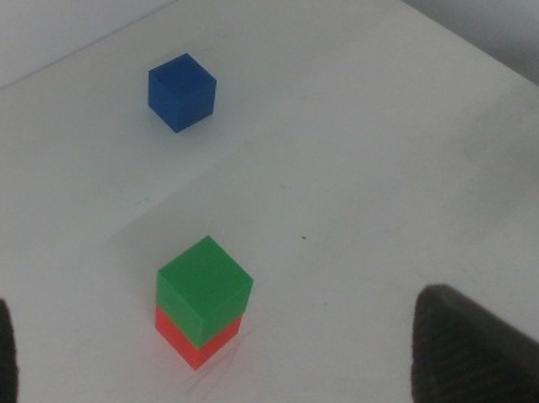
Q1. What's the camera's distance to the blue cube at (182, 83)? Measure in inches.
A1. 27.0 in.

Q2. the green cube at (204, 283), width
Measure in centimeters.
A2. 6.7 cm.

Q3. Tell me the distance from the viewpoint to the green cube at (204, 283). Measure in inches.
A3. 19.0 in.

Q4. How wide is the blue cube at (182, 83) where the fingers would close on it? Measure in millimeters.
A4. 75 mm.

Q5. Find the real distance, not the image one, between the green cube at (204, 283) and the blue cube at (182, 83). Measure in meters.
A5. 0.273 m.

